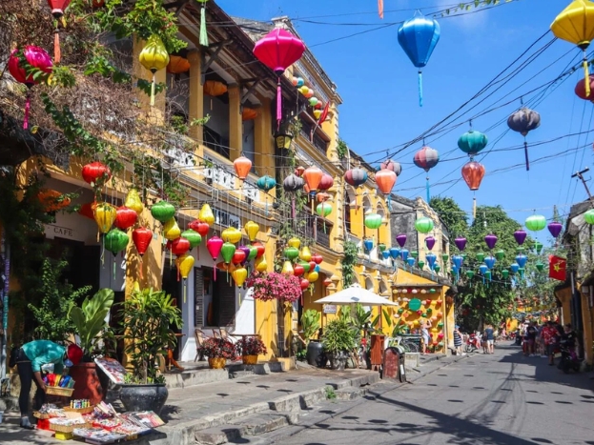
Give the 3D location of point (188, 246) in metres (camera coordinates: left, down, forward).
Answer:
(2.03, 0.44, 11.37)

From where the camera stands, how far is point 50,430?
7683mm

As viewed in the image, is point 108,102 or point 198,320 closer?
point 108,102

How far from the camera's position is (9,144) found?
8.40m

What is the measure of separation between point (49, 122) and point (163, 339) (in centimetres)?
369

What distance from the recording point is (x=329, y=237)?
24.5 m

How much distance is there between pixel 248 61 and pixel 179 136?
18.7 ft

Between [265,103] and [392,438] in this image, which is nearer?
[392,438]

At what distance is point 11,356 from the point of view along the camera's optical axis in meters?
8.30

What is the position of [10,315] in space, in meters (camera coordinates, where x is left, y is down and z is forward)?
(4.43, 1.45, 9.44)

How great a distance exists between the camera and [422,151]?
11423 millimetres

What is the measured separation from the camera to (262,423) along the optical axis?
9.19 meters

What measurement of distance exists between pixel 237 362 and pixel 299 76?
1083cm

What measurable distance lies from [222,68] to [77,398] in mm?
10048

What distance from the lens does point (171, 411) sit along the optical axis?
31.1ft

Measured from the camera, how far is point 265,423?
9194 millimetres

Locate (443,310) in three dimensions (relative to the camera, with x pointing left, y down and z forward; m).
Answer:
(-7.73, 4.62, 32.16)

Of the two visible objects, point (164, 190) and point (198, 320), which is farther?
point (198, 320)

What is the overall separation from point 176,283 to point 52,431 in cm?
854

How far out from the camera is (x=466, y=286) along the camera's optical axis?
43.0 metres

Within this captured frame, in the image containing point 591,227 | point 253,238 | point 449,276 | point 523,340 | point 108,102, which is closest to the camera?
point 108,102

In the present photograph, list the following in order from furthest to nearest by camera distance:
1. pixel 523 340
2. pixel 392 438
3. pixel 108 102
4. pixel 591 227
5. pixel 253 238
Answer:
pixel 523 340 > pixel 591 227 > pixel 253 238 > pixel 108 102 > pixel 392 438

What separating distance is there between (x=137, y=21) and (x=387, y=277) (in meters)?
25.9
